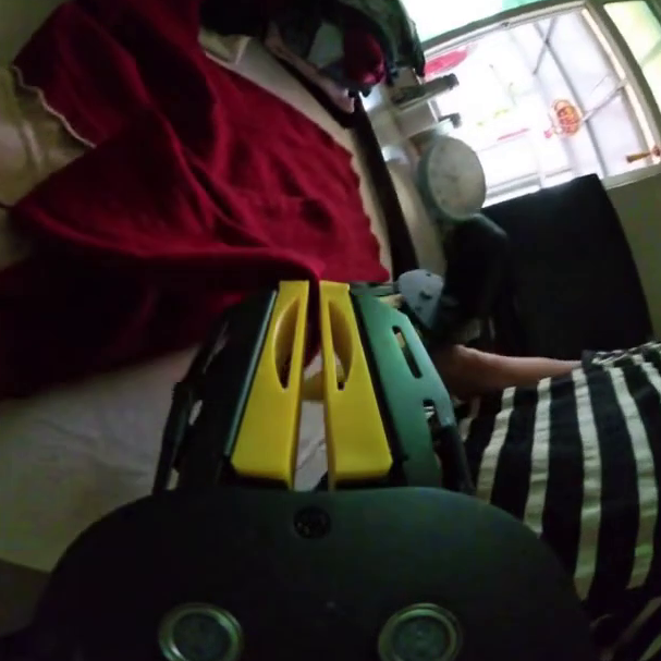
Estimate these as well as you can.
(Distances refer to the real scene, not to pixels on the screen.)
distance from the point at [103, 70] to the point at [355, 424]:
13.6 in
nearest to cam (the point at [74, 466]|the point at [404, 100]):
the point at [74, 466]
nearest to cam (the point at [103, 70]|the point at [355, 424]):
the point at [355, 424]
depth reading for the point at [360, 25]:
15.8 in
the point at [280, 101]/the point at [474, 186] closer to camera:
the point at [280, 101]
